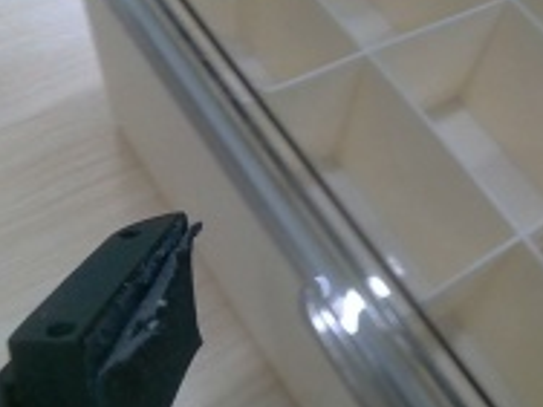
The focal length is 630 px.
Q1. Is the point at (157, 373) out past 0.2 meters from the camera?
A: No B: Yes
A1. A: No

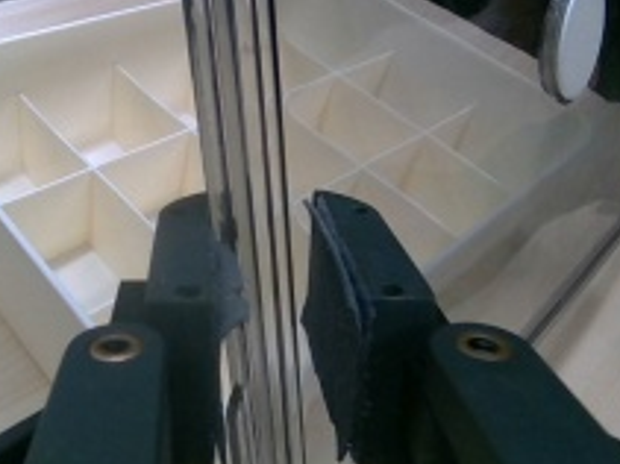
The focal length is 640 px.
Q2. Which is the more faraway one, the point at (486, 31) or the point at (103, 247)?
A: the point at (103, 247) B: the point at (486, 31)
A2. A: the point at (103, 247)

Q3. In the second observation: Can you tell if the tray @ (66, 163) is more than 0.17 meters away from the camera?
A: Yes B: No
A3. A: Yes

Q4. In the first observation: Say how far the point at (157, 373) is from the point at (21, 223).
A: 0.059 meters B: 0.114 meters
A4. B: 0.114 meters

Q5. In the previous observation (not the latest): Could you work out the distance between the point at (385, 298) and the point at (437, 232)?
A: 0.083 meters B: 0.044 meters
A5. A: 0.083 meters

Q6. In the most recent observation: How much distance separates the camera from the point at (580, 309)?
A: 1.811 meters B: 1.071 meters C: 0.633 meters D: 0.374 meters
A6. D: 0.374 meters

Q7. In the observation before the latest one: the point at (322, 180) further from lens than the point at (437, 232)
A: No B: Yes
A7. A: No

